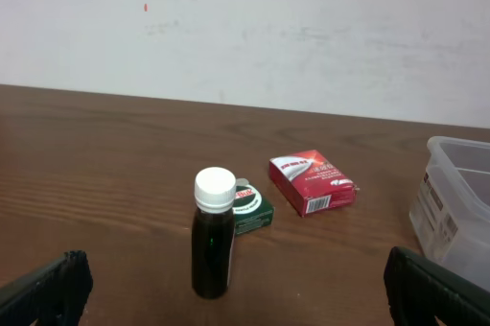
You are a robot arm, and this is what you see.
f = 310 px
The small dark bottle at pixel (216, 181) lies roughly 12.2 cm from the fingertips.
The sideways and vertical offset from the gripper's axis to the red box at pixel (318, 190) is 10.0 cm right and 11.8 cm down.
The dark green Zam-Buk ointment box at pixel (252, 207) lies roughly 23.1 cm from the fingertips.
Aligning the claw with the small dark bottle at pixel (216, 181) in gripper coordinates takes 0.9 cm left and 4.0 cm down.
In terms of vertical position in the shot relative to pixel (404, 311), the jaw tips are further up.
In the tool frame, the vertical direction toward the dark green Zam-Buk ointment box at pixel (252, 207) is down.
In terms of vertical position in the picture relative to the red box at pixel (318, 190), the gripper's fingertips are further down.
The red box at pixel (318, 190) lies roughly 27.3 cm from the fingertips.
